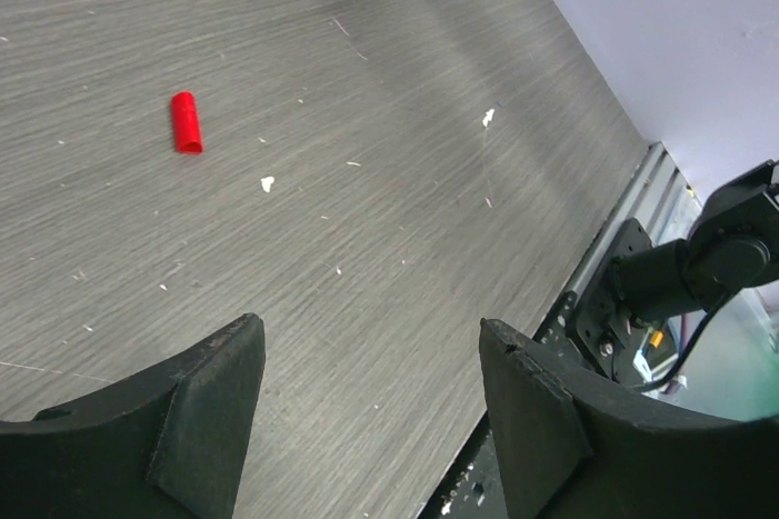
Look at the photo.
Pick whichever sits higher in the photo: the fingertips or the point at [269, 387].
the fingertips
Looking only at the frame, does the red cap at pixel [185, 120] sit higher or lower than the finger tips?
higher
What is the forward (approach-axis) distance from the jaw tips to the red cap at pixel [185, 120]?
roughly 0.130 m
